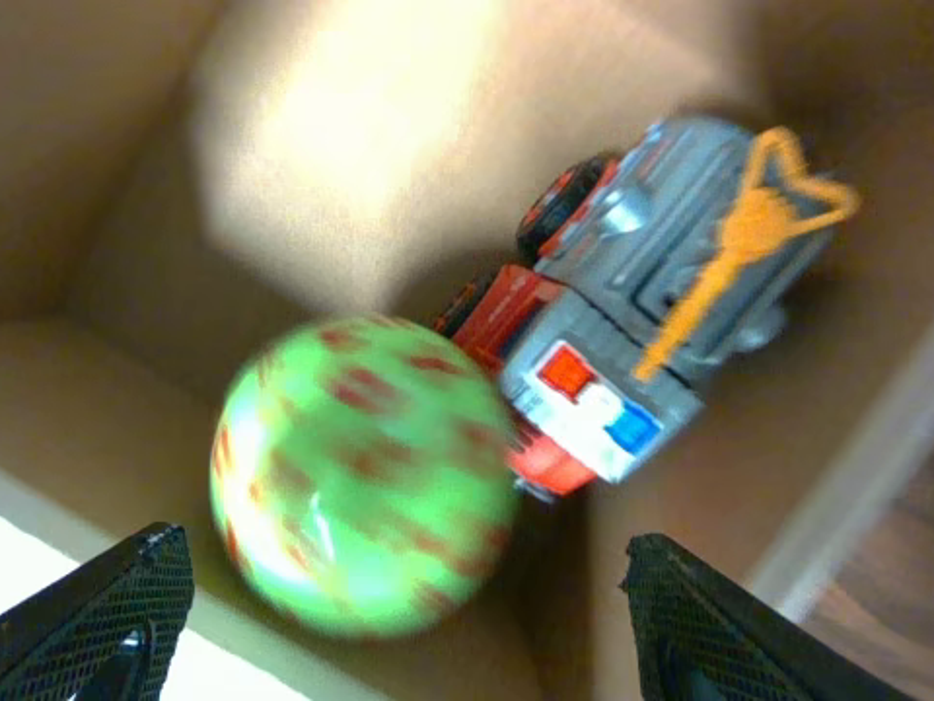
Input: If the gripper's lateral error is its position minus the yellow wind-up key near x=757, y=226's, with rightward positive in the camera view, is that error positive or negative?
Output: negative
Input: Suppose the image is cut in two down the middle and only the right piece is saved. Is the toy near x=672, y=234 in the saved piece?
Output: yes
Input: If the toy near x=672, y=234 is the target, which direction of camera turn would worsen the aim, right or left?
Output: left
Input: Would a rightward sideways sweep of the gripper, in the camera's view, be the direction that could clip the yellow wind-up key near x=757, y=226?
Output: yes
